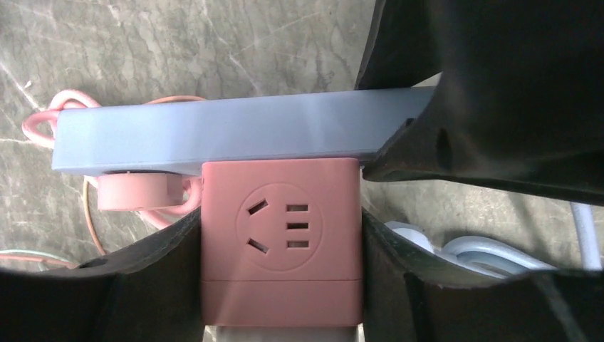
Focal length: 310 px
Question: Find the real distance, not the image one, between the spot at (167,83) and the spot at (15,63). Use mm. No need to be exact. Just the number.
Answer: 143

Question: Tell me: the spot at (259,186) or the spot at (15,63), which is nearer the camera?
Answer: spot at (259,186)

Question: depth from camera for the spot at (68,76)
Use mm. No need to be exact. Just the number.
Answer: 247

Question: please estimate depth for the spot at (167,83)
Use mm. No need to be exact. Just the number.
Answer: 231

